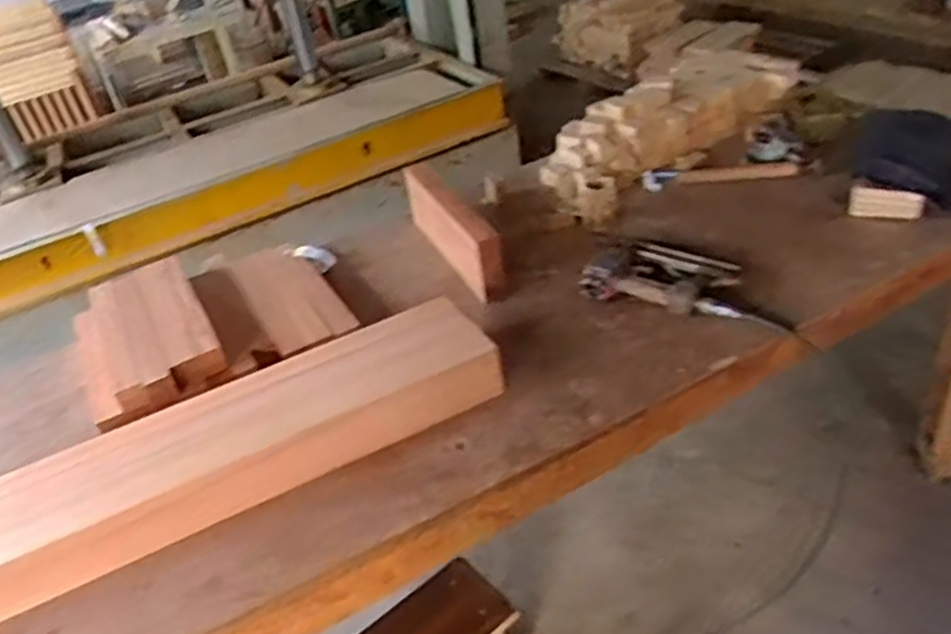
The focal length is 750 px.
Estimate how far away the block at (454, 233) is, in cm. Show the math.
Edge pixels: (405, 168), (505, 286)
Physical size ≈ 28.5 cm
Apparent size = √((505 − 405)² + (286 − 168)²) = 155 px
Distance = focal length × physical size ÷ apparent size = 750 × 28.5 ÷ 155 = 137.9 cm
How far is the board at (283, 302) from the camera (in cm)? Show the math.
Edge pixels: (260, 251), (323, 341)
Physical size ≈ 20.2 cm
Apparent size = √((323 − 260)² + (341 − 251)²) = 110 px
Distance = focal length × physical size ÷ apparent size = 750 × 20.2 ÷ 110 = 137.7 cm
